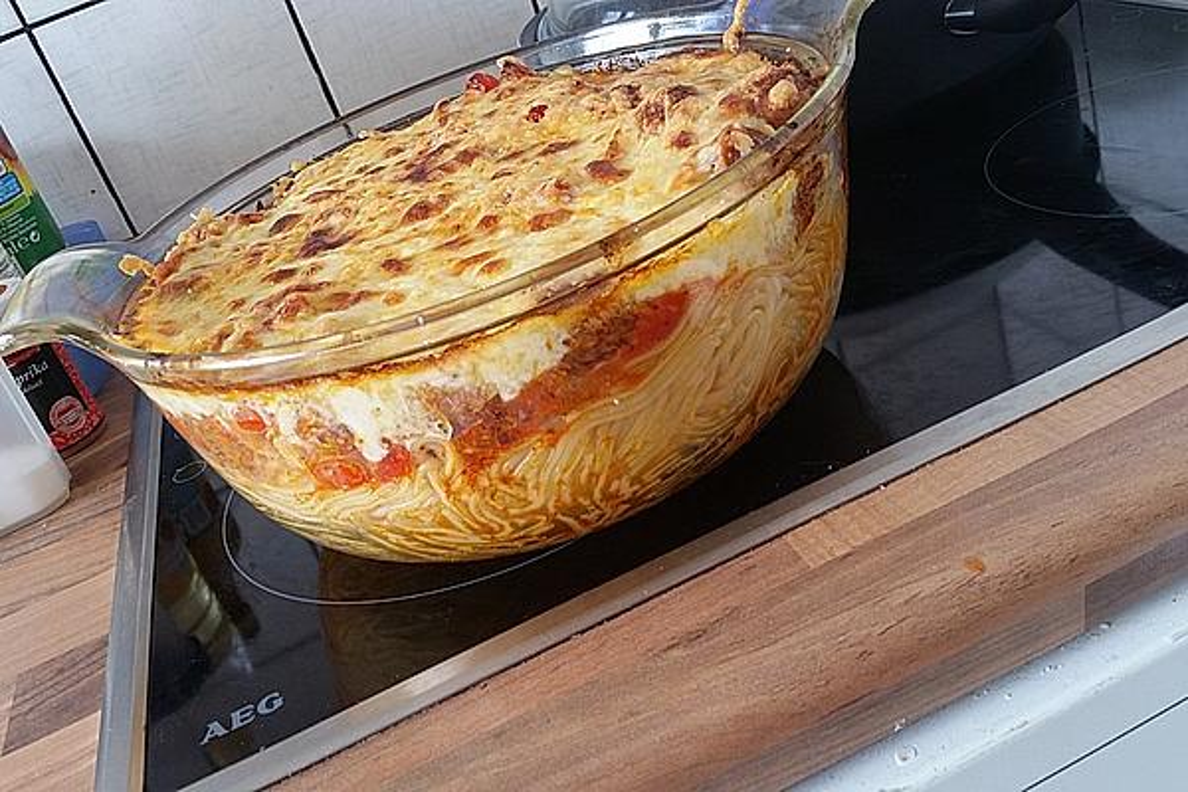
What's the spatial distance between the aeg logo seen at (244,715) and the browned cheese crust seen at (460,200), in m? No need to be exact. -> Around 0.20 meters
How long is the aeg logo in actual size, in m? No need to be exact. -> Around 0.03 meters
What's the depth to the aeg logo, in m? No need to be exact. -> Around 0.72 meters
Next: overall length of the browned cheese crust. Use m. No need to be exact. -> Around 0.27 meters
